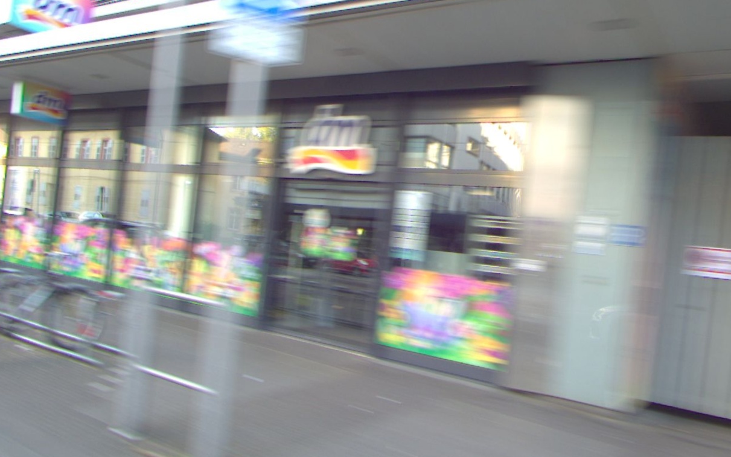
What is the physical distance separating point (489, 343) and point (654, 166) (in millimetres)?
2466

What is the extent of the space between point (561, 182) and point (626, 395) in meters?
2.16

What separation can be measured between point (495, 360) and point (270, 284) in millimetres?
3625

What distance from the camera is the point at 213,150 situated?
32.8 ft

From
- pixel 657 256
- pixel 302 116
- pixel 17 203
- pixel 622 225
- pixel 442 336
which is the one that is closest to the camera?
pixel 622 225

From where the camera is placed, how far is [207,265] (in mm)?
9576

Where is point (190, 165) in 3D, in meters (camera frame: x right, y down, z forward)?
(-2.70, -0.94, 9.85)

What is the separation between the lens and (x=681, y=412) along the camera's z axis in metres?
6.21

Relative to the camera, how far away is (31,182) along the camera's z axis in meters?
14.3

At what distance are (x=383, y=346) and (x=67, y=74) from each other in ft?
21.9

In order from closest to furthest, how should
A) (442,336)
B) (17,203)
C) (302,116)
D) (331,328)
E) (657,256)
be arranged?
(657,256)
(442,336)
(302,116)
(331,328)
(17,203)

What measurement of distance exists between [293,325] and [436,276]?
3.01 m

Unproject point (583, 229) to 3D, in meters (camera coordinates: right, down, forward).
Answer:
(2.22, 0.00, 5.85)

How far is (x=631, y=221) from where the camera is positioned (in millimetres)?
5585

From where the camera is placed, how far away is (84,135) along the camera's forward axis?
13.3m

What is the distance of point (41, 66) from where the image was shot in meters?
9.70

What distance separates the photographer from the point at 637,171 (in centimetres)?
560

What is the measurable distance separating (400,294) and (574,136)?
2700 millimetres

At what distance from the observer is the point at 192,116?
9970 millimetres

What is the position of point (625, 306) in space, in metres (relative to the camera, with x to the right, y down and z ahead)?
(2.55, 0.73, 5.55)

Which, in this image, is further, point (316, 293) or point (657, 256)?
point (316, 293)

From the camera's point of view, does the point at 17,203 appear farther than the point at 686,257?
Yes

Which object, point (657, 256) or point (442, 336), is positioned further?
point (442, 336)
